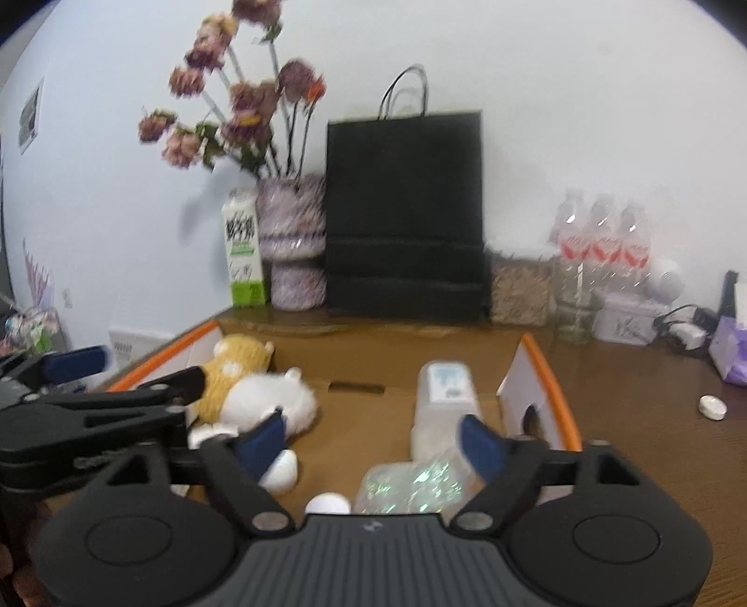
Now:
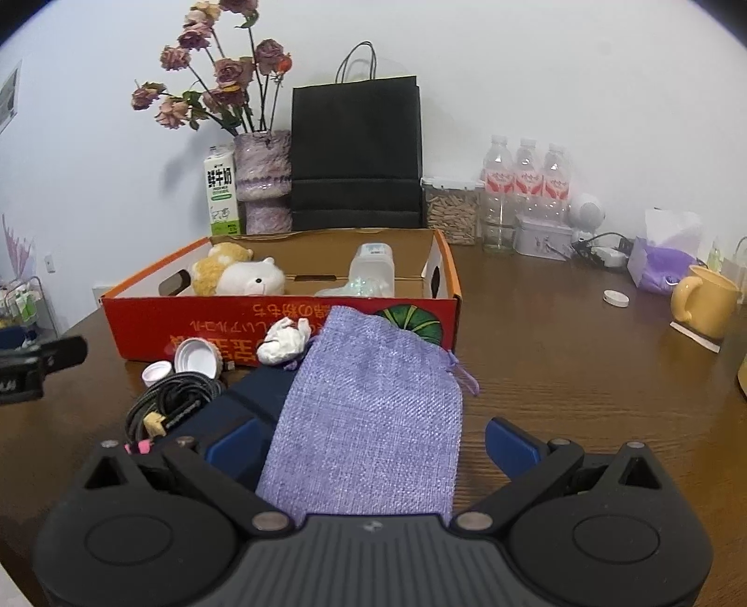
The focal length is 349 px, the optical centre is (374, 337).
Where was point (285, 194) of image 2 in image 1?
[318, 254]
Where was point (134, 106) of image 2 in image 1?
[142, 138]
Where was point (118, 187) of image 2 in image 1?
[134, 226]
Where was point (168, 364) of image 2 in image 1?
hidden
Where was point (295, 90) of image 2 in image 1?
[330, 126]
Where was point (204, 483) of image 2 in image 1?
on the gripper
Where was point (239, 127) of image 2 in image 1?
[262, 169]
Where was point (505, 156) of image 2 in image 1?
[580, 213]
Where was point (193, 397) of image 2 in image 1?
out of view
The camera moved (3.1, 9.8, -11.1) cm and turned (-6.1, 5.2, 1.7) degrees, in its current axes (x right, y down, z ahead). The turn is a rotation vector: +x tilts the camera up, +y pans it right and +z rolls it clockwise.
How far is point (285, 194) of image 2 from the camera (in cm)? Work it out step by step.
Same point in image 1: (318, 254)
Lens distortion: too large to triangulate
Depth by eye ≈ 67.7 cm
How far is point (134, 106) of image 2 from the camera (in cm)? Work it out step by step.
Same point in image 1: (142, 138)
Lens distortion: too large to triangulate
Depth by eye ≈ 50.0 cm
